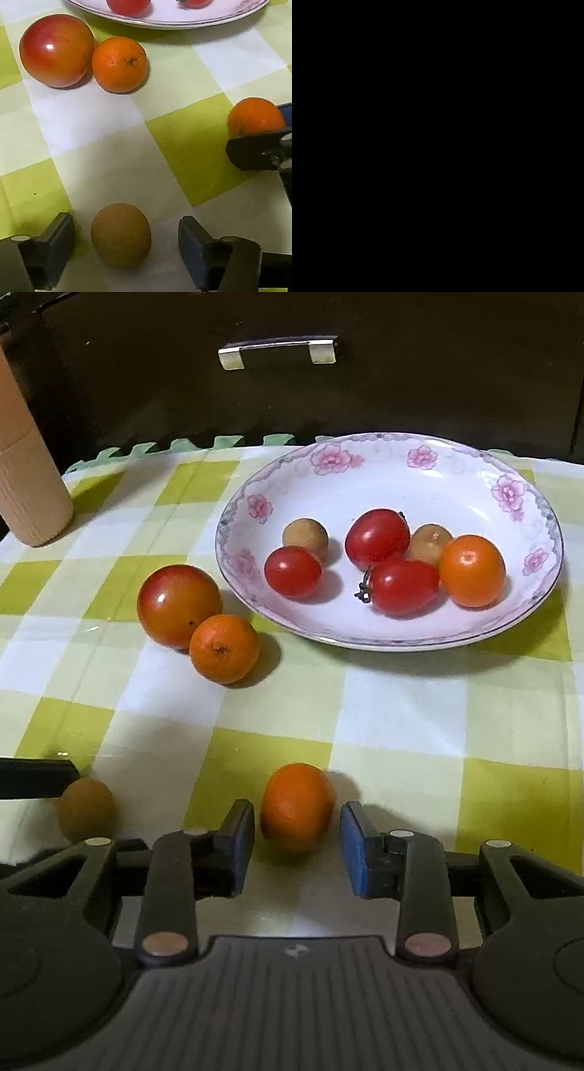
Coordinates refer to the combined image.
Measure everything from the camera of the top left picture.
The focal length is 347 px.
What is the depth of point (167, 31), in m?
0.231
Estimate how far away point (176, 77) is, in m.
0.215
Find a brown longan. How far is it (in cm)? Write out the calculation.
Position in the image: (121, 235)
Endpoints: (121, 203), (121, 269)
Apparent span = 269 − 203 = 66 px
Real span ≈ 3.0 cm
Distance = focal length × real span ÷ apparent span = 347 × 3.0 ÷ 66 = 15.8 cm
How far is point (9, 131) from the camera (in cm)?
19.2
